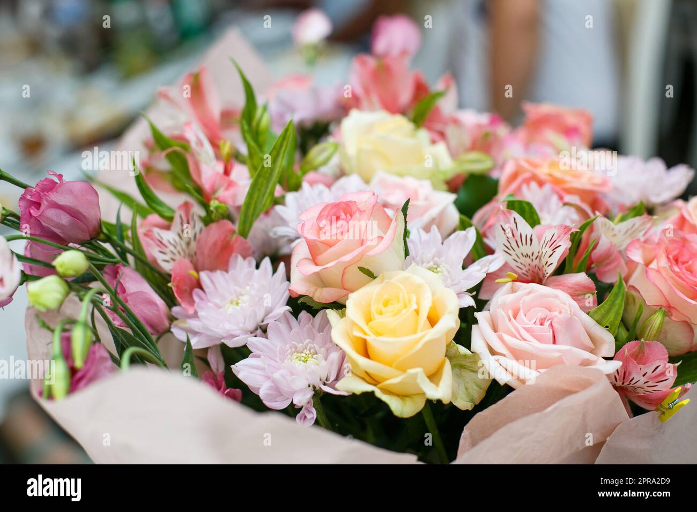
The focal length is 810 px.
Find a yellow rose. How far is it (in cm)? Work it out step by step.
Location: (406, 343)
Edge pixels: (359, 290), (464, 408)
Size in pixels = √((464 - 359)² + (408 - 290)²) = 158 px
Actual size ≈ 7.0 cm
Depth = focal length × actual size / size in pixels = 810 × 7.0 / 158 = 35.9 cm
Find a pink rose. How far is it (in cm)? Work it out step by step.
Location: (537, 335)
Edge pixels: (472, 328), (614, 342)
Size in pixels = √((614 - 472)² + (342 - 328)²) = 143 px
Actual size ≈ 6.5 cm
Depth = focal length × actual size / size in pixels = 810 × 6.5 / 143 = 36.8 cm
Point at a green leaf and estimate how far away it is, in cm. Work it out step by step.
Location: (264, 184)
Edge pixels: (241, 234), (291, 120)
Size in pixels = √((291 - 241)² + (234 - 120)²) = 124 px
Actual size ≈ 6.6 cm
Depth = focal length × actual size / size in pixels = 810 × 6.6 / 124 = 43.1 cm
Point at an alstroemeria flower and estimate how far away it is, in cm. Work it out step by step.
Location: (536, 259)
Edge pixels: (495, 234), (596, 298)
Size in pixels = √((596 - 495)² + (298 - 234)²) = 120 px
Actual size ≈ 5.7 cm
Depth = focal length × actual size / size in pixels = 810 × 5.7 / 120 = 38.5 cm
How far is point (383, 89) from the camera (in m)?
0.568
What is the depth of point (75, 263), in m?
0.348
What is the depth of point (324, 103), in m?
0.579
